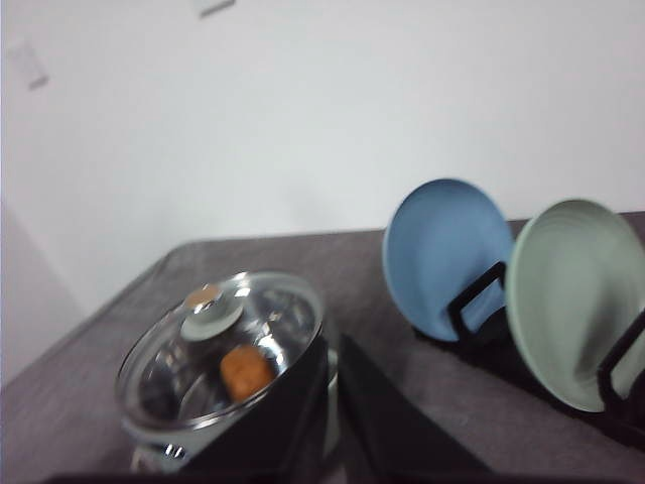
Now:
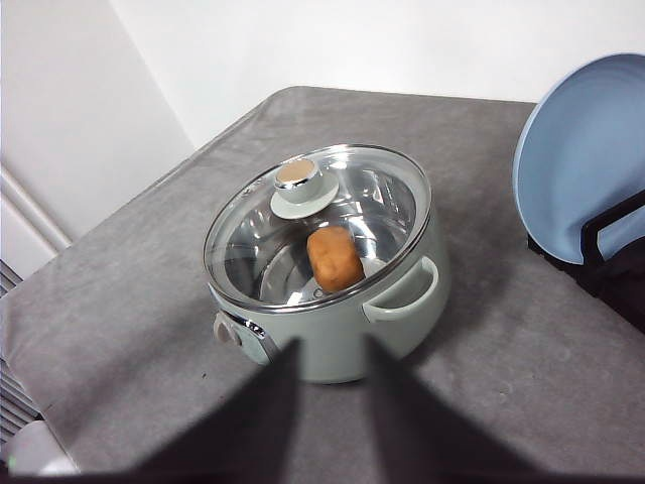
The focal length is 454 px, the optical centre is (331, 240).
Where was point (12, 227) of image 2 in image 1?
out of view
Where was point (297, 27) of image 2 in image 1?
[191, 191]
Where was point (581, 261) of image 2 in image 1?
[455, 338]
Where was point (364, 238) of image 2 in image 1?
[275, 357]
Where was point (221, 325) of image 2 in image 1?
[139, 462]
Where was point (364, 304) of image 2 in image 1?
hidden
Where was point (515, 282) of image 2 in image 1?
[411, 369]
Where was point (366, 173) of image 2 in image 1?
[268, 295]
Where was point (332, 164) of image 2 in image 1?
[236, 293]
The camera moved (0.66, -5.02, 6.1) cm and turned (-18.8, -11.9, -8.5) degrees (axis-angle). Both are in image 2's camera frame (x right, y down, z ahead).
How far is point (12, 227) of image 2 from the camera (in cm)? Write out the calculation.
In image 1: out of view, so can't triangulate
Depth by eye ~ 135.3 cm
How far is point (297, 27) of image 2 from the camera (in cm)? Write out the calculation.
In image 1: (191, 191)
Lens distortion: small
With the camera's turn undone = (191, 191) rotated by (18.8, 11.9, 8.5) degrees = (302, 19)
Disparity in y = 19 - 27 = -8 px, too small to triangulate
Depth by eye ~ 96.0 cm
